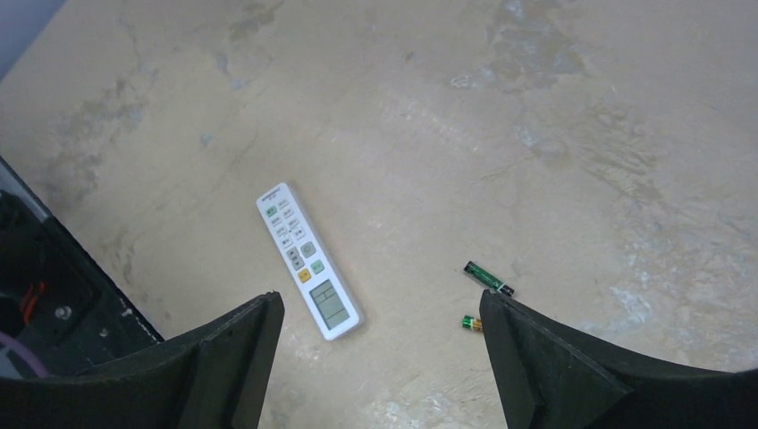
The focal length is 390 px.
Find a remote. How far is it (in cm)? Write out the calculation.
Pixel: (316, 277)
Opposite edges: (271, 190), (346, 332)
Span in the image = sqrt((346 - 271)^2 + (332 - 190)^2) = 161 px
Real span: about 14.8 cm
Distance from the camera = focal length * real span / span in the image = 390 * 14.8 / 161 = 35.9 cm
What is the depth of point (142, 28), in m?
0.479
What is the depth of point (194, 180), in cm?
41.1
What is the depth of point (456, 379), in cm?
31.1
